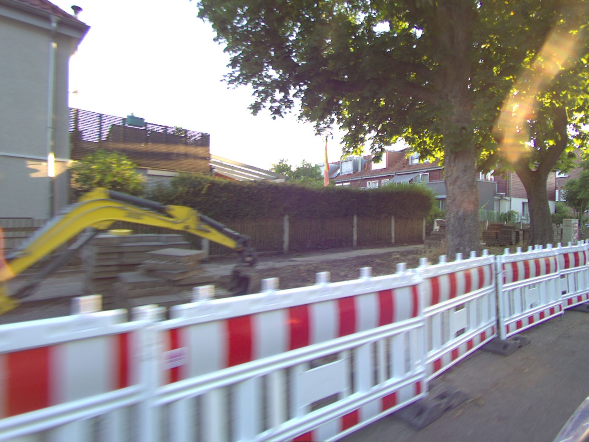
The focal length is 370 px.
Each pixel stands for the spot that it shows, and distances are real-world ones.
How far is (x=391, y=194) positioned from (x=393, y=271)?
25.0 feet

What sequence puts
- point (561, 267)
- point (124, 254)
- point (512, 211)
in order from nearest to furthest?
point (124, 254), point (561, 267), point (512, 211)

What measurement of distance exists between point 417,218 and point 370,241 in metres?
3.33

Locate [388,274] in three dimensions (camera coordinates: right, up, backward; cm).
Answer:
(191, -103, -729)

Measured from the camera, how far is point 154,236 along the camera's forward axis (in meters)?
5.39

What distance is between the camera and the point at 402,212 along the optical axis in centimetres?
1522

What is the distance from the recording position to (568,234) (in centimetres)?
1443

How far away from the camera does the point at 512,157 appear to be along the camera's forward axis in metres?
12.6

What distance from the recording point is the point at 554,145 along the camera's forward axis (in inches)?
461

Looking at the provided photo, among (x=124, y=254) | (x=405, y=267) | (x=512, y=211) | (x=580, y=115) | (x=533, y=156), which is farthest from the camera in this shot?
(x=512, y=211)

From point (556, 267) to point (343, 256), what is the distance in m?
5.10

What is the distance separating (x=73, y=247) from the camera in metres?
3.91

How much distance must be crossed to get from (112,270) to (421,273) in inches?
223

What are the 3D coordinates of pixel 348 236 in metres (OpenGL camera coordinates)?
(1.96, -0.53, -13.18)

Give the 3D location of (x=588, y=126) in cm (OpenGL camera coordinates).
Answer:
(994, 308, -1202)

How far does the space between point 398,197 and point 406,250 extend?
518cm

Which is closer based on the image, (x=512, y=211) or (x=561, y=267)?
(x=561, y=267)

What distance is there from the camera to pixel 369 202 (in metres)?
13.8

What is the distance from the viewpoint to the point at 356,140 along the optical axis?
50.5 feet

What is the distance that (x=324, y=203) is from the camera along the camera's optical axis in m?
12.4

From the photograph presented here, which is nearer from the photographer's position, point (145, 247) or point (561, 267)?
point (145, 247)

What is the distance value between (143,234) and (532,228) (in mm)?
12762
